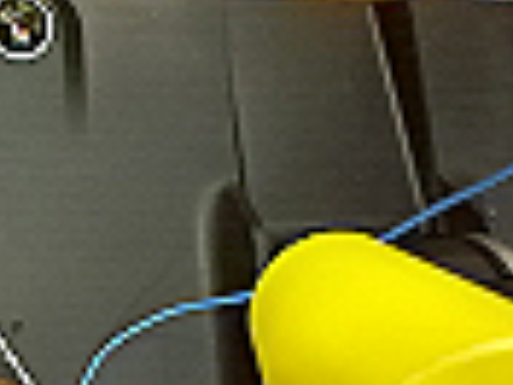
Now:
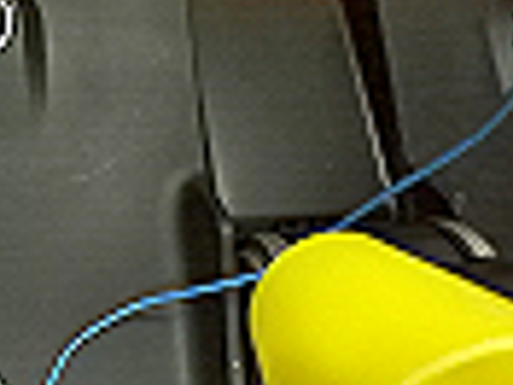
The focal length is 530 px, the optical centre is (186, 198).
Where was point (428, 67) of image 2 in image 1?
[463, 79]
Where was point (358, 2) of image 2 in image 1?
[392, 12]
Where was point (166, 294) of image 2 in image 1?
[201, 301]
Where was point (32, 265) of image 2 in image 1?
[68, 269]
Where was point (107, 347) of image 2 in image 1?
[140, 351]
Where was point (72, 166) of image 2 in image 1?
[109, 172]
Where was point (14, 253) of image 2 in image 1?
[51, 257]
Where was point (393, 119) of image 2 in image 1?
[426, 131]
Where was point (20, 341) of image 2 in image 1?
[55, 343]
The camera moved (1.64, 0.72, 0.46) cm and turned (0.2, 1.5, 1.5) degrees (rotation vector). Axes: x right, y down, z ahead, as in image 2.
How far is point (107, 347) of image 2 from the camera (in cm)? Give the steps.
In image 1: (140, 351)
Lens distortion: small
Without the rotation = (140, 351) rotated by (-0.2, -1.5, -1.5) degrees = (130, 355)
Disparity in x = 130 - 107 = 23 px
Pixels from centre = 130 - 186 = -56 px
Depth = (focal length * move right - pixels from centre * move ahead) / disparity = (530 * 1.64 - (-56) * 0.46) / 23 = (869.2 - (-25.76)) / 23 = 894.96 / 23 = 38.9 cm
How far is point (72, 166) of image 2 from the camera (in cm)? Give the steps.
In image 1: (109, 172)
Lens distortion: small
Without the rotation = (109, 172) rotated by (-0.2, -1.5, -1.5) degrees = (94, 176)
Disparity in x = 94 - 72 = 22 px
Pixels from centre = 94 - 186 = -92 px
Depth = (focal length * move right - pixels from centre * move ahead) / disparity = (530 * 1.64 - (-92) * 0.46) / 22 = (869.2 - (-42.32)) / 22 = 911.52 / 22 = 41.4 cm
